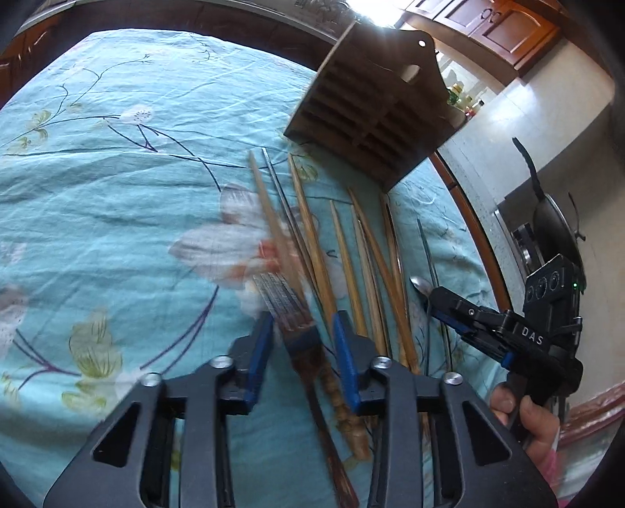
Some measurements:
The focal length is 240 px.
Tell me the distance from the viewpoint to the surface at (488, 219). (in metres) Just the number.
=> 0.392
How far is it from the surface at (488, 219) over to the surface at (161, 384) in metres? Just the number.
=> 0.567
Farther one, the surface at (140, 301) or the surface at (400, 381)?
=> surface at (140, 301)
Of the two, the surface at (161, 384) and the surface at (341, 394), which is closest to the camera?
=> surface at (161, 384)
Give the depth of the surface at (471, 200) relative to the camera. (in metres) Just the number.
=> 0.428
From where this photo was taken, how far away is the surface at (260, 94) in metres? Just the number.
=> 0.239
